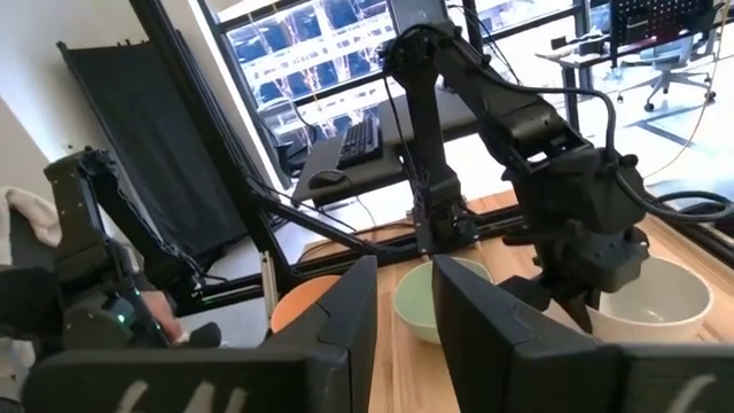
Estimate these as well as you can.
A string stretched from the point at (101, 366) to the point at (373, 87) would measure 3.83 meters.
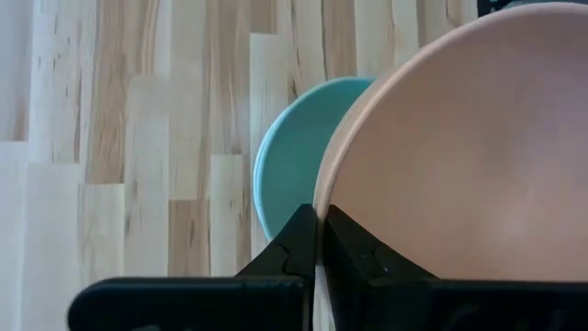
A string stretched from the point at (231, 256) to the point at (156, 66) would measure 0.23 meters.
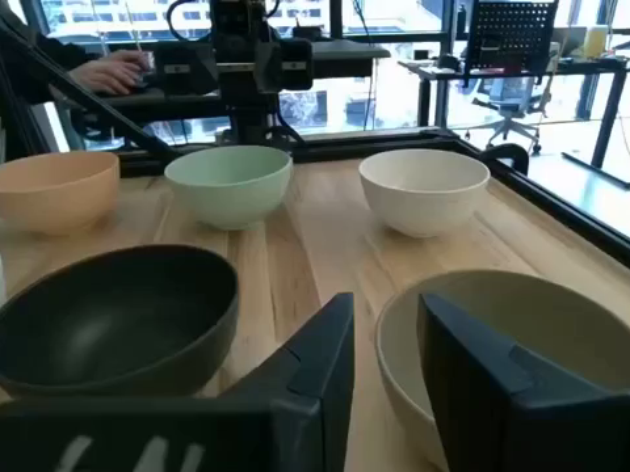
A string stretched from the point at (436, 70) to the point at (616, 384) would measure 2.50 meters.
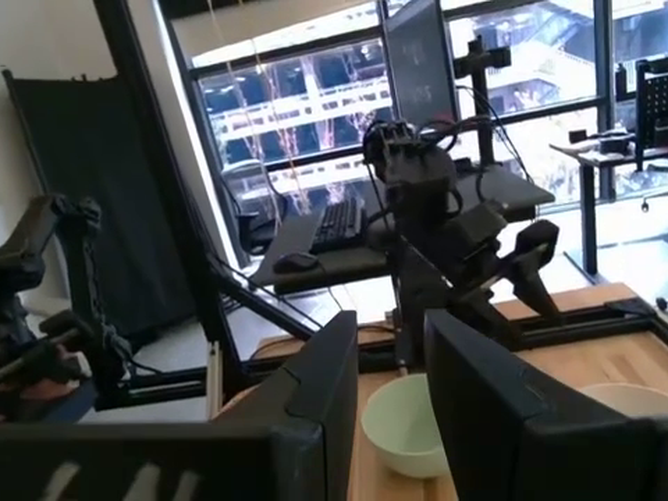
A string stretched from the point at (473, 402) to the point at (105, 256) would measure 3.36 meters.
